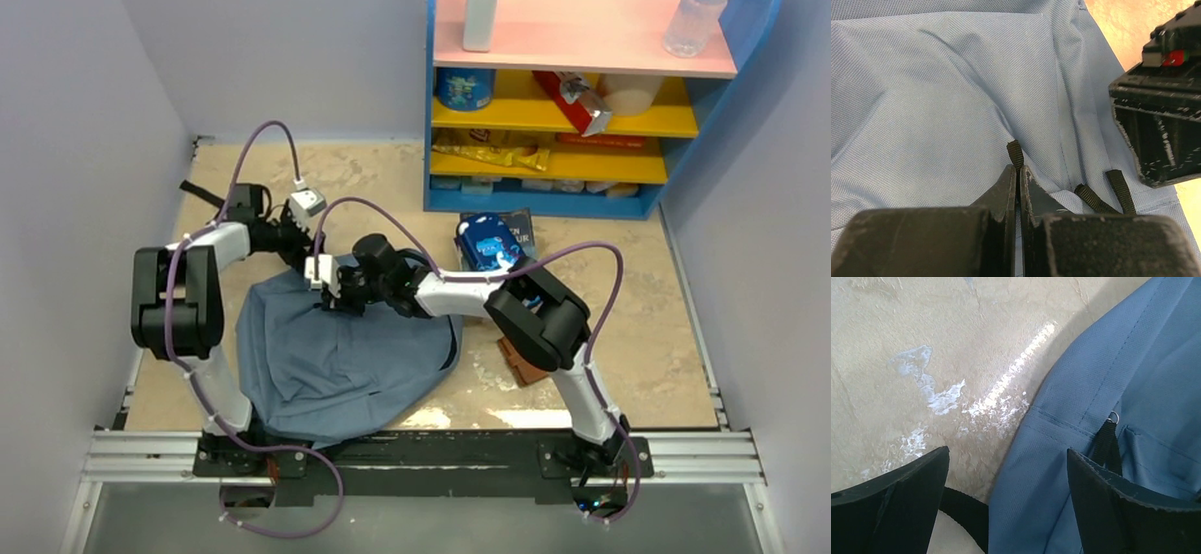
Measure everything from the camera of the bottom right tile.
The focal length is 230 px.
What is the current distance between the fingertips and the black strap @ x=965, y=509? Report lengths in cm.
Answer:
5.9
